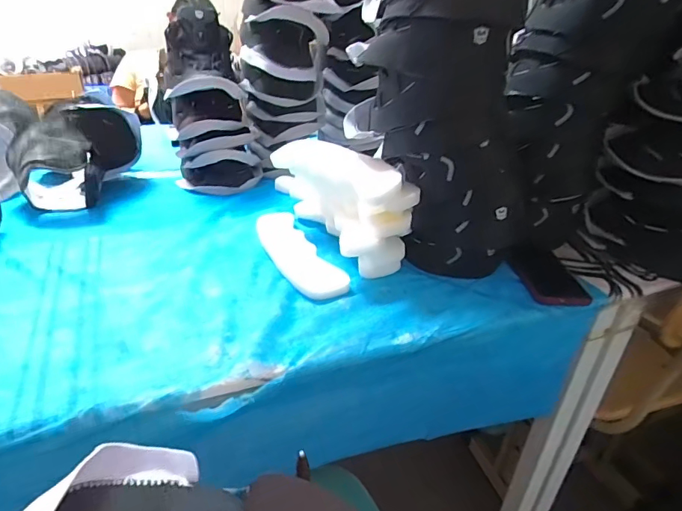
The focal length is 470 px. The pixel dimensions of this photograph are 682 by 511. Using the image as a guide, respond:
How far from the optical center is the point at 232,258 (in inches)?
29.32

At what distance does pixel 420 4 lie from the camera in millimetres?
534

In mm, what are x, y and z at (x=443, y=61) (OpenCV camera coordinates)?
(117, -225, 555)

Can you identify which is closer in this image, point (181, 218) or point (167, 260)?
point (167, 260)

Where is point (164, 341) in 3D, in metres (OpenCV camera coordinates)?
(-0.218, 0.107, 0.562)

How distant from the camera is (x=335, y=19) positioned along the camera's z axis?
1.01 m

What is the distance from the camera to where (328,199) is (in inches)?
30.67

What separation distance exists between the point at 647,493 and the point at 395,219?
3.078 ft

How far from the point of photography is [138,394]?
49.1 cm

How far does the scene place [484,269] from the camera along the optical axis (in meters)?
0.73

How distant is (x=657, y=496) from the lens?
110.7 cm

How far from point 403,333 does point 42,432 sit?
1.384ft

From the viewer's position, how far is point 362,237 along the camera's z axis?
2.230 ft

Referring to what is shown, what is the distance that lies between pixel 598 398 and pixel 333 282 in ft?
1.72

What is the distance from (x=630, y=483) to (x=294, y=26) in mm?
1239

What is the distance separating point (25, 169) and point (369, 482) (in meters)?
1.45

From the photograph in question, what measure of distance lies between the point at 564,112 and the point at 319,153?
35.1cm

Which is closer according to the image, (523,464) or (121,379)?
(121,379)

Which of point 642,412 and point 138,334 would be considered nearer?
point 138,334

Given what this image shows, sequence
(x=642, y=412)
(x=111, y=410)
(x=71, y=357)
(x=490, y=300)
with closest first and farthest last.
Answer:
(x=111, y=410), (x=71, y=357), (x=490, y=300), (x=642, y=412)

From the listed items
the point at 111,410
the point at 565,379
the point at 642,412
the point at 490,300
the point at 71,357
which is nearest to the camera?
the point at 111,410

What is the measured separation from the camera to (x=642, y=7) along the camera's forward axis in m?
0.58

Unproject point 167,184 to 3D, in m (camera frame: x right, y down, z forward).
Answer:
(-0.375, -0.153, 0.983)
